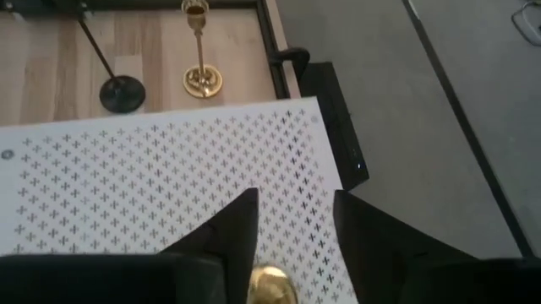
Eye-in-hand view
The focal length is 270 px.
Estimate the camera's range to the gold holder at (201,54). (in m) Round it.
From where the picture was taken, the gold holder at (201,54) is about 0.41m away.

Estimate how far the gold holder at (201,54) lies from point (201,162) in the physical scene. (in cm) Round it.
Point (201,162) and the gold holder at (201,54) are 21cm apart.

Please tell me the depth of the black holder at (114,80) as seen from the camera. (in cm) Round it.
From the viewpoint of this photo, the black holder at (114,80) is 43cm away.

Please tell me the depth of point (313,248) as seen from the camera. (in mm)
Seen from the camera, point (313,248) lies at a depth of 263mm.

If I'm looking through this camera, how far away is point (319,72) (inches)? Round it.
From the viewpoint of this photo, point (319,72) is 38in away.

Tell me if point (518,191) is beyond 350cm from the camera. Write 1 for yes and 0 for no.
0

